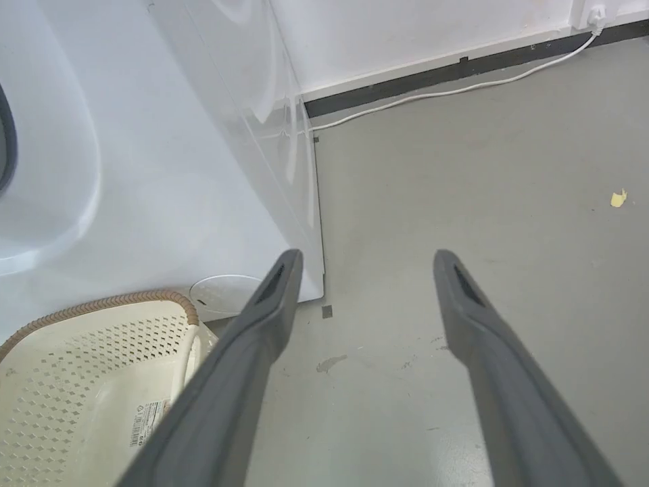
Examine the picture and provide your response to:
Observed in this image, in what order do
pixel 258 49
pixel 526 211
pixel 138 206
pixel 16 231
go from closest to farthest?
1. pixel 138 206
2. pixel 16 231
3. pixel 258 49
4. pixel 526 211

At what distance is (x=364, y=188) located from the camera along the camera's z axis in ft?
2.14

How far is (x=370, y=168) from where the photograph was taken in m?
0.68

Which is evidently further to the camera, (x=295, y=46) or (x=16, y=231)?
(x=295, y=46)

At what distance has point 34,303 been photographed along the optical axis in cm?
45.2

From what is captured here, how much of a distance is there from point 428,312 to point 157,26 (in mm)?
436

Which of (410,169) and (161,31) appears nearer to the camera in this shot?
(161,31)

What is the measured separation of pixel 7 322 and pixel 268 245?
406 mm

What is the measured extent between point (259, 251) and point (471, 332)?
337 mm

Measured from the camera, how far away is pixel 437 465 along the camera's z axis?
363mm

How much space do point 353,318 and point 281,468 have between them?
0.21 meters

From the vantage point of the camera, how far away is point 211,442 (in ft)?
0.19

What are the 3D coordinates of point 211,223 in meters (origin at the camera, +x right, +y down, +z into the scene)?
(-0.116, -0.021, 0.353)

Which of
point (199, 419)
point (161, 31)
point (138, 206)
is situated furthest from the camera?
point (138, 206)

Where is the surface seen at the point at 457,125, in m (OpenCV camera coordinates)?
(0.286, -0.256, 0.682)

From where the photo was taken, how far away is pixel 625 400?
339 millimetres

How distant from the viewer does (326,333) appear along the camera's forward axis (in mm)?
499

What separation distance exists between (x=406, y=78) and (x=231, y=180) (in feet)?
2.07

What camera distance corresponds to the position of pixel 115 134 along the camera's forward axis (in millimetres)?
267

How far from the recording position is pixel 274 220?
35.7 centimetres

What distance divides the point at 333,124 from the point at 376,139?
13.5 cm

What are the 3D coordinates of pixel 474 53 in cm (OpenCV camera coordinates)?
(34.3, -44.0, 71.6)

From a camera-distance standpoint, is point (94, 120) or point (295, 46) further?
point (295, 46)
